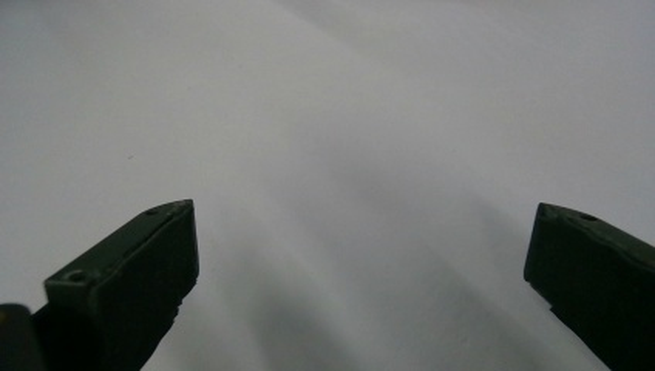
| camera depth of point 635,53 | 0.165 metres. |
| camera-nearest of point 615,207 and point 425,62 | Point 615,207. |
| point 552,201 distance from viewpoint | 0.125 metres. |
